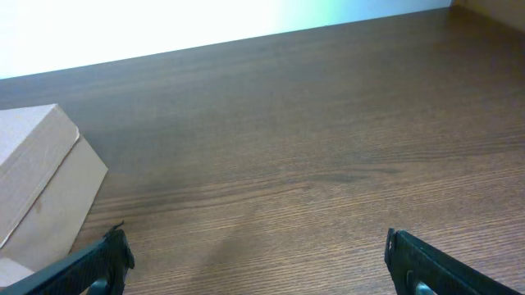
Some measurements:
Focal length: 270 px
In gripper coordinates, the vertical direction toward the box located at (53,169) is down.
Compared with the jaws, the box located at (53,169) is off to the left.
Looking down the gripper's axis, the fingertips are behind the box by 139 millimeters.
